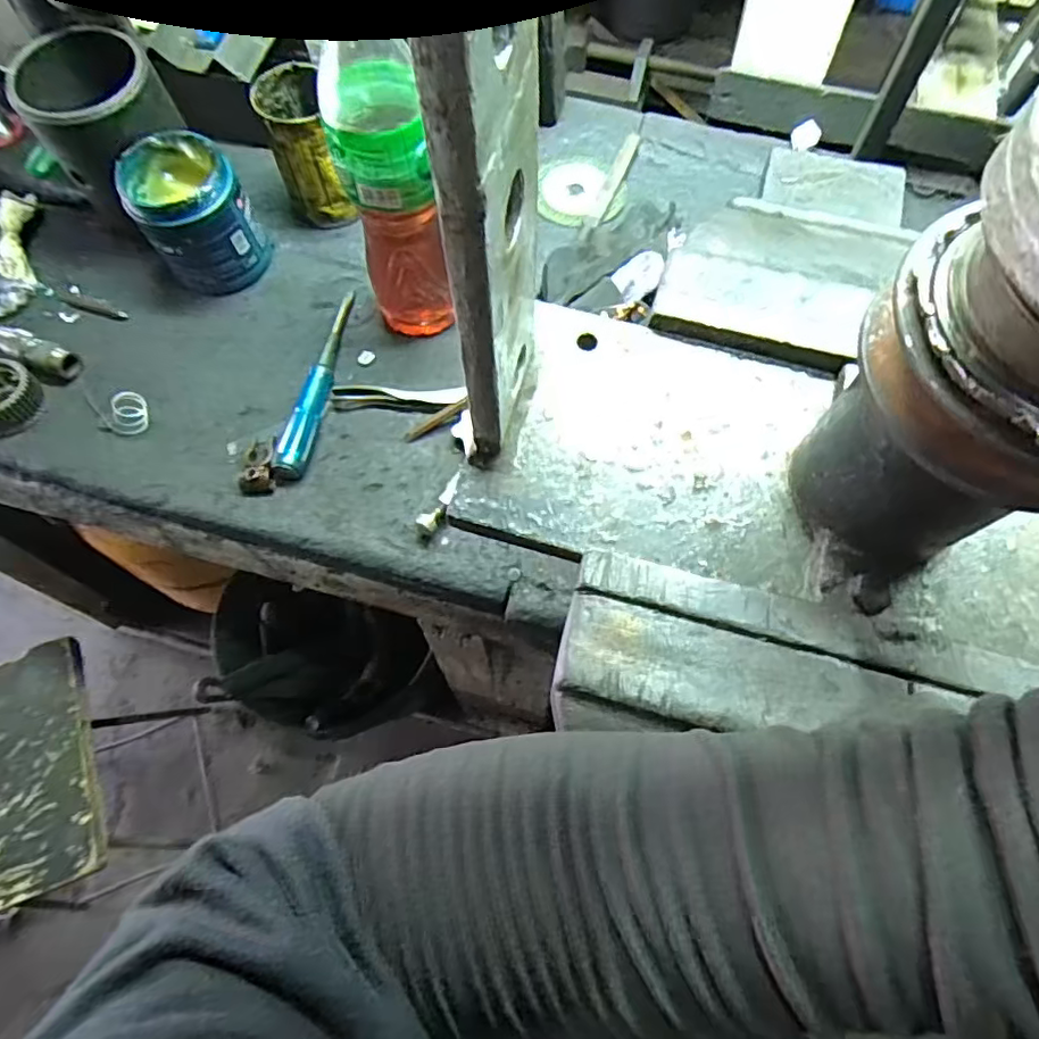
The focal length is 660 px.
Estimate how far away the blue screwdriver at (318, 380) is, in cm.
57.5
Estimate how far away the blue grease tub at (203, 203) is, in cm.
59.3
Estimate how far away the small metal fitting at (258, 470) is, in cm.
54.5
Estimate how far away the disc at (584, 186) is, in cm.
68.2
